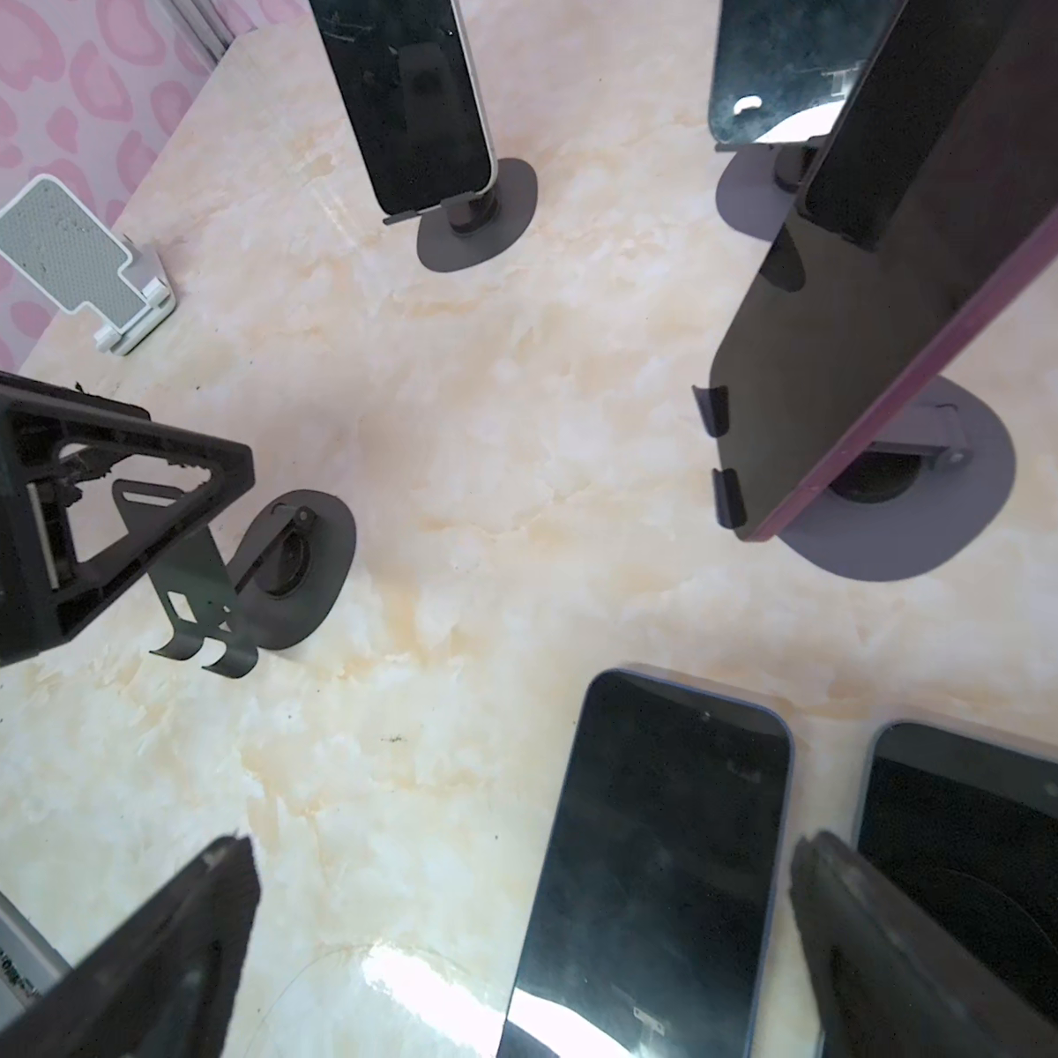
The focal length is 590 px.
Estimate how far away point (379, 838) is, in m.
0.238
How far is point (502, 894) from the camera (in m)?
0.213
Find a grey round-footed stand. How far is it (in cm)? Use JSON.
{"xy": [960, 523], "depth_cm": 20.3}
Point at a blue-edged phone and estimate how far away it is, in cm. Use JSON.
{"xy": [656, 852], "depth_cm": 19.3}
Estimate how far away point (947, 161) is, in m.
0.111
